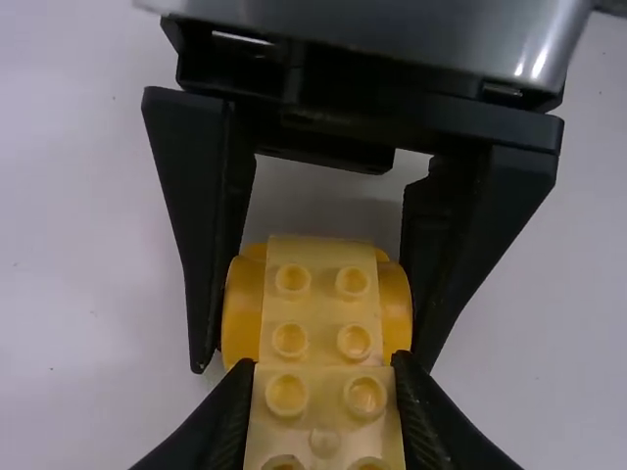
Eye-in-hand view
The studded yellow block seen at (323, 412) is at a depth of 8.2 cm.
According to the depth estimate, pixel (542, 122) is 9.1 cm from the camera.
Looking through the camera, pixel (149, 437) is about 11.8 cm away.
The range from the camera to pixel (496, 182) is 9.2 cm.
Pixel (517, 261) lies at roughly 16.3 cm from the camera.
